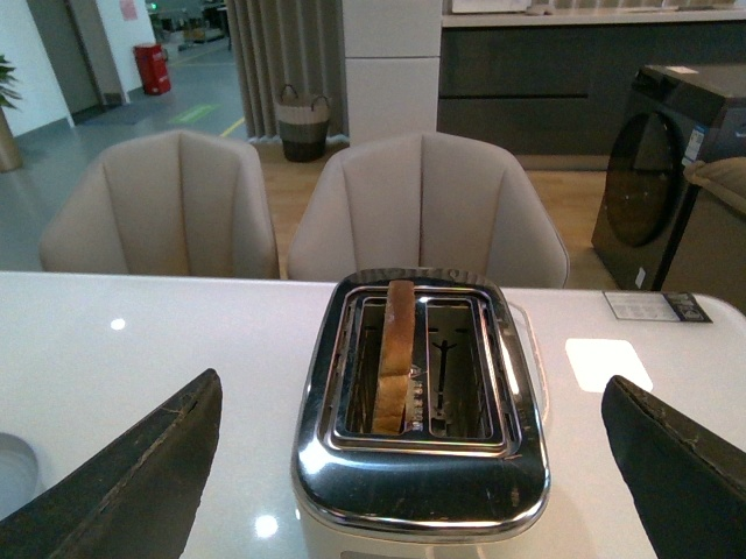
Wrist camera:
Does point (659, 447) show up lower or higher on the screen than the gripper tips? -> lower
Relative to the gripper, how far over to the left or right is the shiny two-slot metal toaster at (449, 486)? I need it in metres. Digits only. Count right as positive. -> 0.033
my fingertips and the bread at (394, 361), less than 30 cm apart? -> yes
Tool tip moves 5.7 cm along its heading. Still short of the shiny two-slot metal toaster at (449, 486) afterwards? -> yes
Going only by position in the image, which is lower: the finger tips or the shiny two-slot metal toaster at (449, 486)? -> the shiny two-slot metal toaster at (449, 486)
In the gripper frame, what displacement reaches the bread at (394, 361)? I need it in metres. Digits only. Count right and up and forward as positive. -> [0.005, -0.115, 0.149]
